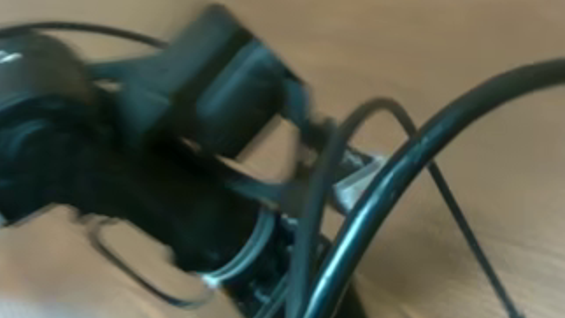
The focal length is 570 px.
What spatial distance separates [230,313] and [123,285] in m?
0.177

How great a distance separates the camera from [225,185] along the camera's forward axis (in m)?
0.318

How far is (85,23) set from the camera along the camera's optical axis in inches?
31.32

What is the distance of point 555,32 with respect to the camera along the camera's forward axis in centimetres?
53.0

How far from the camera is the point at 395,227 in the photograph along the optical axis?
20.71 inches

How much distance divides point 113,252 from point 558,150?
0.535m

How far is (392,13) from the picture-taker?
663 millimetres

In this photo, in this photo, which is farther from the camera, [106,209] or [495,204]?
[495,204]

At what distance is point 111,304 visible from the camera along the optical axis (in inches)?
27.09

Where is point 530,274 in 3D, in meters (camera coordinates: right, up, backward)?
(0.196, -0.092, -0.441)

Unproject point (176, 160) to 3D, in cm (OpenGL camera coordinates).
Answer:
(-5.5, -0.1, -29.9)

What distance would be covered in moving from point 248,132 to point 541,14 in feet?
1.285

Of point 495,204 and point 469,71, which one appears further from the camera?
point 469,71

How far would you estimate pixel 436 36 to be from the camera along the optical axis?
1.995ft

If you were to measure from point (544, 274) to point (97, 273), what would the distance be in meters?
0.534

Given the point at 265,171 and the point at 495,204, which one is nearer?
the point at 495,204

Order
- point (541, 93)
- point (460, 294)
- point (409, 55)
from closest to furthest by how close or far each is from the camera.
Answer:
1. point (460, 294)
2. point (541, 93)
3. point (409, 55)

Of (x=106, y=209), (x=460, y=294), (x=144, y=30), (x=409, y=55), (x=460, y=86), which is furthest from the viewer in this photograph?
(x=144, y=30)

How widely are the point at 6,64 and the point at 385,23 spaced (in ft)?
1.612

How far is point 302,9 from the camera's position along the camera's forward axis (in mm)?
757

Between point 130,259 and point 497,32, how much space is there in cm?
49.6

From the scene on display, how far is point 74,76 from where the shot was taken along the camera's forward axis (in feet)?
0.856

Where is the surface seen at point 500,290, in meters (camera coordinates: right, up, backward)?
(0.175, -0.105, -0.447)
